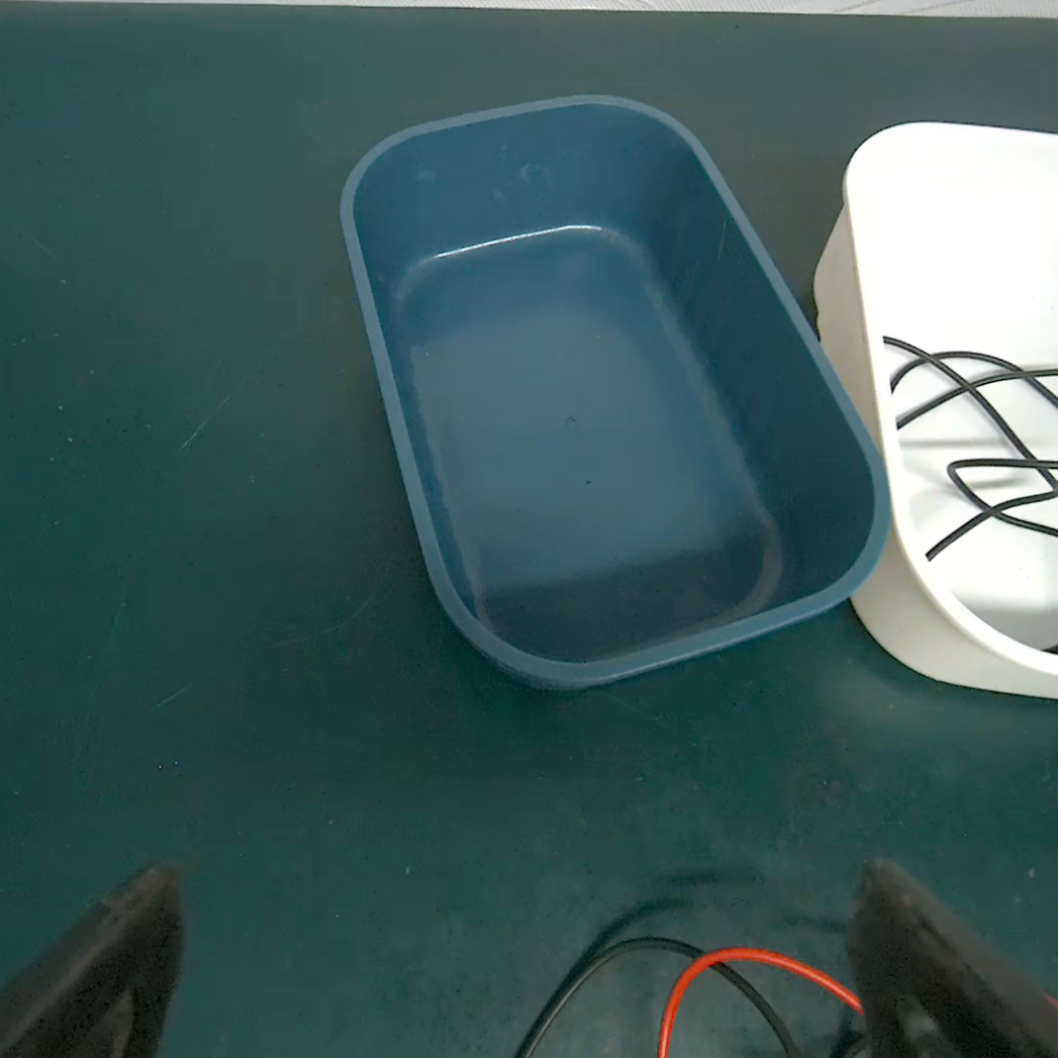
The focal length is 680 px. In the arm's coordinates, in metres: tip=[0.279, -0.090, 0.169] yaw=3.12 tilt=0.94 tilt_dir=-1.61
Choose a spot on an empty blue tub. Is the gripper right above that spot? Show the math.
Empty blue tub: at (582, 411)
Where the gripper would land: (491, 900)
Gap right in the picture ≈ 0.042 m
Gap up in the picture ≈ 0.191 m
Picture right, in the arm's axes = (cos(yaw), sin(yaw)) = (cos(3.12), sin(3.12)) = (-1.000, 0.022)
Picture up, in the arm's axes = (-sin(yaw), cos(yaw)) = (-0.022, -1.000)
Move = gap right * picture right + gap up * picture up = 0.042 * (-1.000, 0.022) + 0.191 * (-0.022, -1.000) = (-0.046, -0.190) m
New position = tip + move = (0.279, -0.090) + (-0.046, -0.190) = (0.233, -0.280) m
Distance to move = sqrt((-0.046)^2 + (-0.190)^2) = 0.195 m
Lined up (within 0.02 m)? 0.195 >= 0.02, so no
